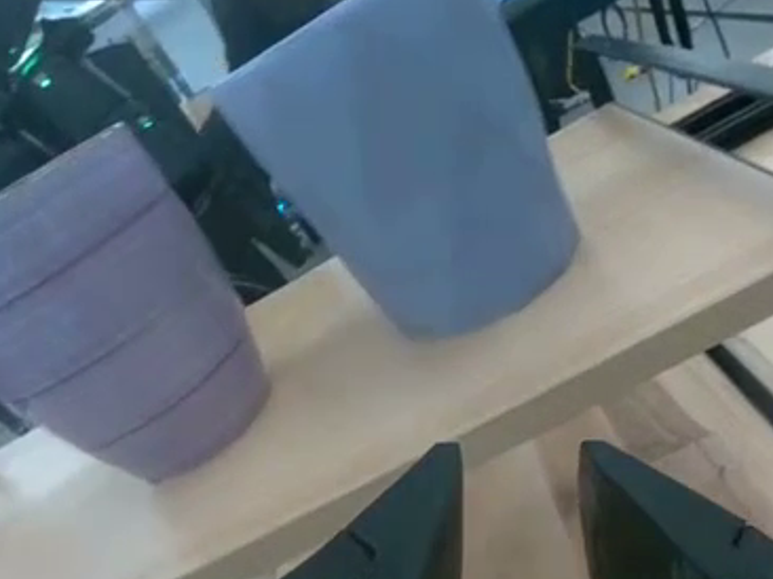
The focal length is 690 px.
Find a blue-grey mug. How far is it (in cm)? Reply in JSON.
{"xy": [410, 155], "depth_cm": 18.5}
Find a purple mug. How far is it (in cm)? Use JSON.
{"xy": [96, 303], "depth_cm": 20.1}
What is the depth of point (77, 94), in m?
0.442
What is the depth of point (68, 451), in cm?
32.0
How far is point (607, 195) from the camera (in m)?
0.250
